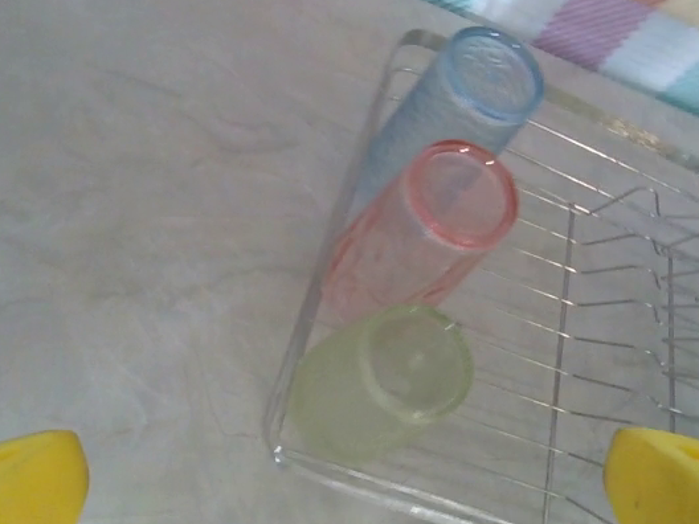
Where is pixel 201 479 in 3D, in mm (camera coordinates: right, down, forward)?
(-92, 136, 322)

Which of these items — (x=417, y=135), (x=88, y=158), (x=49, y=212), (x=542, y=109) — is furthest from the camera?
(x=542, y=109)

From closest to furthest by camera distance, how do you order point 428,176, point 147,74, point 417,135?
point 428,176, point 417,135, point 147,74

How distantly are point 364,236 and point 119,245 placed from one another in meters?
0.18

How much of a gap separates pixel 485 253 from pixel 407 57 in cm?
32.9

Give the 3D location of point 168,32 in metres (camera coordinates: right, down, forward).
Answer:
(-0.156, -0.198, 0.443)

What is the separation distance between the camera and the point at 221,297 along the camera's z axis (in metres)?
0.37

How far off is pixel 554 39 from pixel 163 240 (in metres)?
0.49

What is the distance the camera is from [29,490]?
7.7cm

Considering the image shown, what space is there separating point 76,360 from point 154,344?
4.8cm

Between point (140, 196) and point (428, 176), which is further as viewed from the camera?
point (140, 196)

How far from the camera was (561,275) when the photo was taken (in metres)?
0.47

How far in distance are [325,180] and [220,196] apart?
0.09 metres

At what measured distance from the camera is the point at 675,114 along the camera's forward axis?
620 mm

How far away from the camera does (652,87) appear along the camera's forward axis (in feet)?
2.05

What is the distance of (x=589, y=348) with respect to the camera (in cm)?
45.0

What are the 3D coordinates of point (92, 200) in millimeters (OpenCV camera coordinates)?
(-184, -44, 368)

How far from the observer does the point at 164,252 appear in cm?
36.9

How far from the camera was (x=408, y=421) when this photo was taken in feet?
0.76

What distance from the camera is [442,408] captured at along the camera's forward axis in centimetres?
23.9

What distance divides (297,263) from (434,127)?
15.1 cm

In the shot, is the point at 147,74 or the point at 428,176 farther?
the point at 147,74
